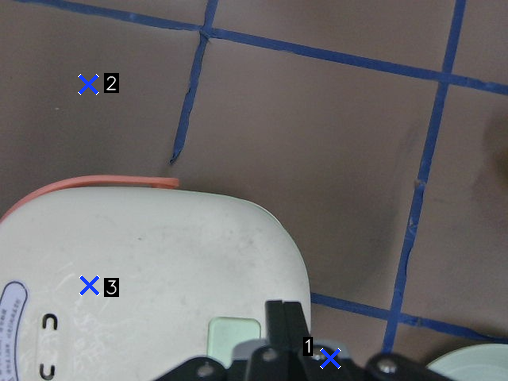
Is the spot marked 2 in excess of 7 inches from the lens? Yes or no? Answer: yes
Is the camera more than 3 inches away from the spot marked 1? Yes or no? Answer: yes
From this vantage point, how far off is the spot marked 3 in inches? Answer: Close to 7.2 inches.
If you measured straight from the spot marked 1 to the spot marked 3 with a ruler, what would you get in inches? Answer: 5.1 inches or so.
